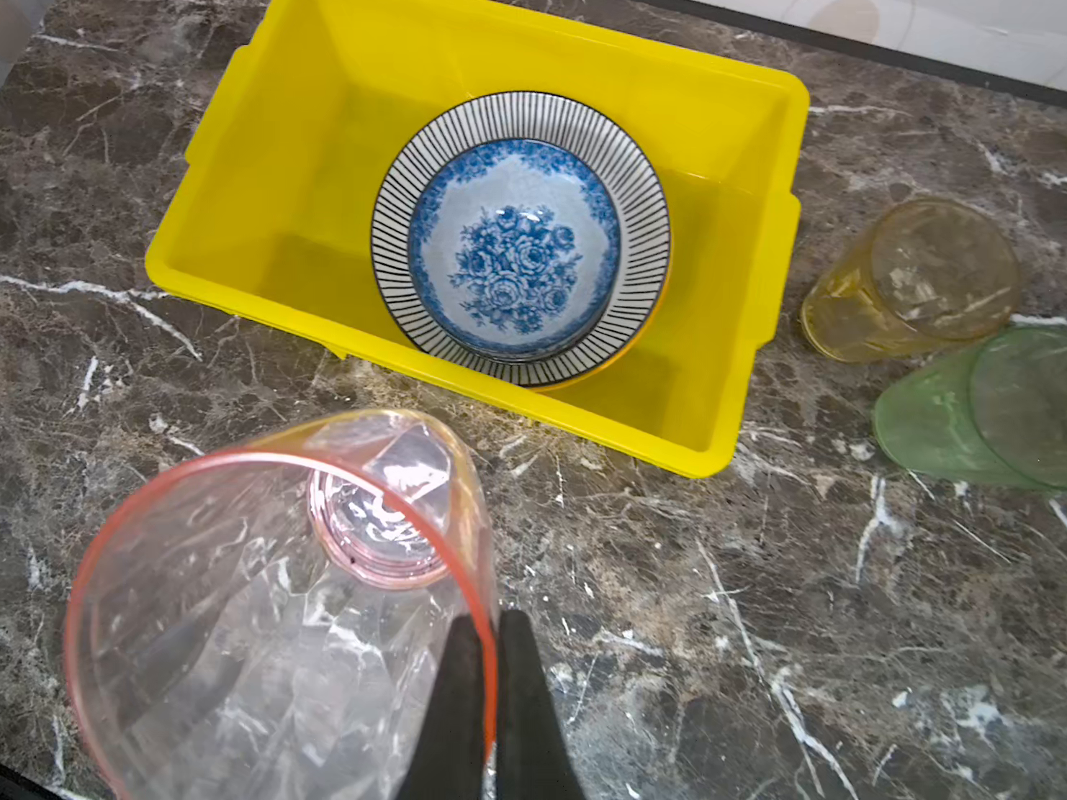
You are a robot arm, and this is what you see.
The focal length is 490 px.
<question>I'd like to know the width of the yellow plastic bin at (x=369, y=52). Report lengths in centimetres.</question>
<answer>~23.9 centimetres.</answer>
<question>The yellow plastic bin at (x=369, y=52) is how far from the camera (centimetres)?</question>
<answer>~38.9 centimetres.</answer>
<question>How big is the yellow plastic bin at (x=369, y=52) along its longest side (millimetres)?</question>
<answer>~376 millimetres.</answer>
